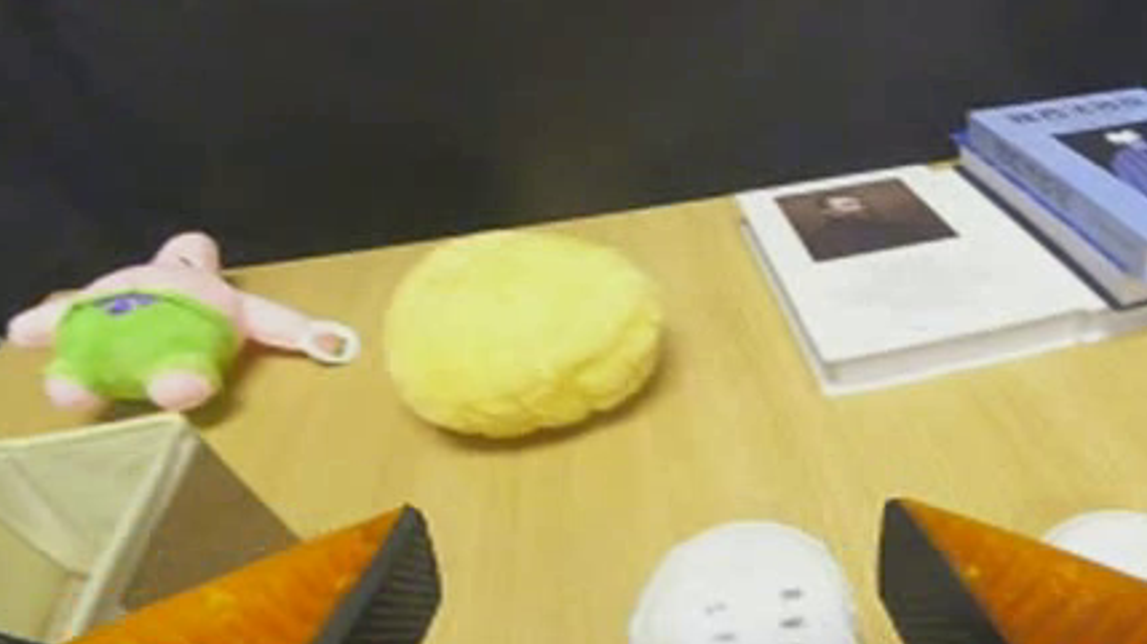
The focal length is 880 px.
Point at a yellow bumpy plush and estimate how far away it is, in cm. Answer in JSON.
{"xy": [528, 311], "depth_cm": 46.8}
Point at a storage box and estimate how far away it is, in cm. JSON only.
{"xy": [41, 530], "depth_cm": 34.7}
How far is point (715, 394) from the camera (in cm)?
51.2
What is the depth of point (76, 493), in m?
0.318
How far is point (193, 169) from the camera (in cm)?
83.7
